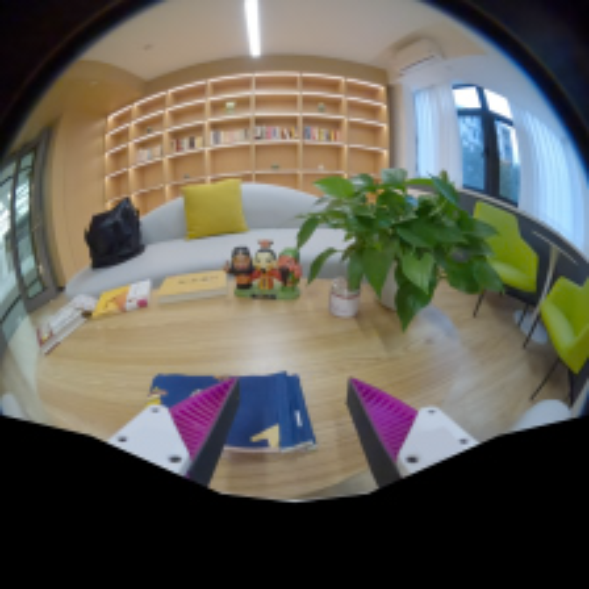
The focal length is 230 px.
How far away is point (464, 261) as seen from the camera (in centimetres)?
35.3

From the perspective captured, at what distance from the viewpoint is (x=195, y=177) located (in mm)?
2406

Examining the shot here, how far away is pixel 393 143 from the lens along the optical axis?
2.37 meters

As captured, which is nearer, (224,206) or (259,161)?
(224,206)

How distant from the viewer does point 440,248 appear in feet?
1.27

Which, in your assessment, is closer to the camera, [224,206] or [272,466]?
[272,466]

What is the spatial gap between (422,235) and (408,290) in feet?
0.31

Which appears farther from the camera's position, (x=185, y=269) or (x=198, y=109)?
(x=198, y=109)

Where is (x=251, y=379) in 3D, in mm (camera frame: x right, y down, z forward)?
(-69, 137, 343)

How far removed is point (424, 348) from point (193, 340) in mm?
483

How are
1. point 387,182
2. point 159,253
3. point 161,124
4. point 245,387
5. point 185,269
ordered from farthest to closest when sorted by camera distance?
point 161,124 → point 159,253 → point 185,269 → point 387,182 → point 245,387

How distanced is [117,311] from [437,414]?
70.8 centimetres

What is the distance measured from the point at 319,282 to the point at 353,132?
9.303 ft

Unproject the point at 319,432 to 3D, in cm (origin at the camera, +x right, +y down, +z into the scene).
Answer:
(3.4, 19.1, 27.4)

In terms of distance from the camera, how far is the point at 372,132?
8.047 feet

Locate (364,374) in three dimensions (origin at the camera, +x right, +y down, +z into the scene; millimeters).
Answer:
(119, 139, 367)

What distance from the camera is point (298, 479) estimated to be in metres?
0.21

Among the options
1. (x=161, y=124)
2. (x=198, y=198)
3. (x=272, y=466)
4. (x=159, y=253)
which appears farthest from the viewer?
(x=161, y=124)

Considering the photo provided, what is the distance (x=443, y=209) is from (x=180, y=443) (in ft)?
1.63

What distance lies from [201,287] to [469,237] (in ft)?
2.13

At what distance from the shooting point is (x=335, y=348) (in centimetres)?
42.9

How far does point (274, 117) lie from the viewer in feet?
6.97

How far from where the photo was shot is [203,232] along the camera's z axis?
52.10 inches
